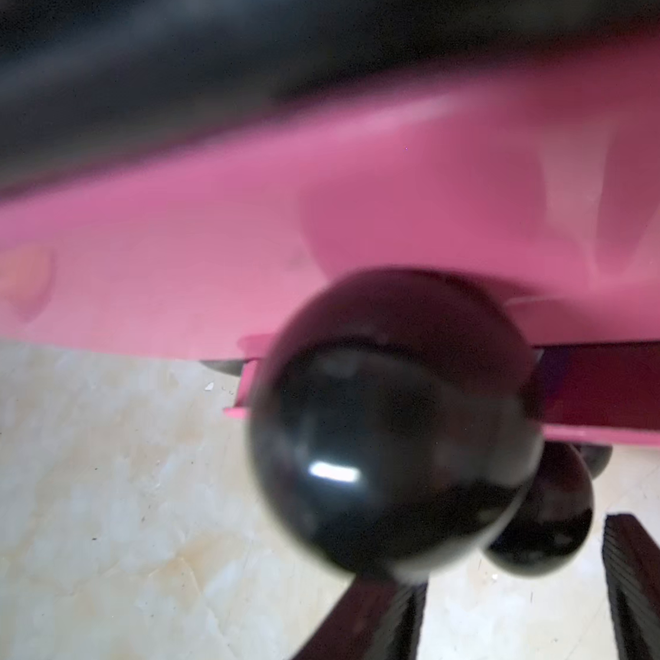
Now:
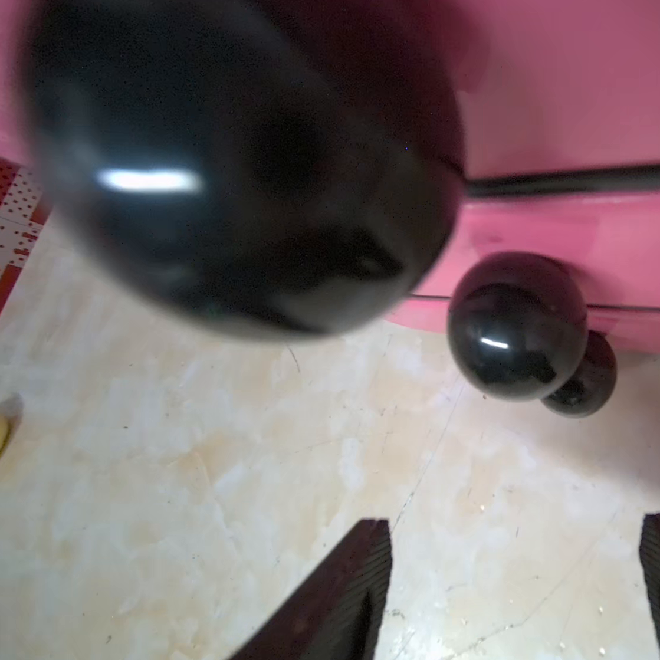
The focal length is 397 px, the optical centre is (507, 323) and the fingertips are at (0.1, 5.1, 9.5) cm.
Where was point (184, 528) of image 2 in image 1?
[172, 643]
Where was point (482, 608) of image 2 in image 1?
out of view
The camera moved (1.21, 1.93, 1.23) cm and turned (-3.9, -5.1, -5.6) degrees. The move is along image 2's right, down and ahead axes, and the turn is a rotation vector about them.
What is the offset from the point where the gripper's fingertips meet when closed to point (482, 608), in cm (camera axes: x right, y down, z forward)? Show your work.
In image 1: out of view, so can't triangulate
Depth ≈ 16.8 cm
Right of the camera ≈ -1.1 cm
Down from the camera ≈ 11.3 cm
From the fingertips = (right, down, depth) − fingertips = (-1.1, 11.3, 16.8) − (0.1, 5.1, 9.5) = (-1.2, 6.2, 7.3) cm
Between the fingers? no
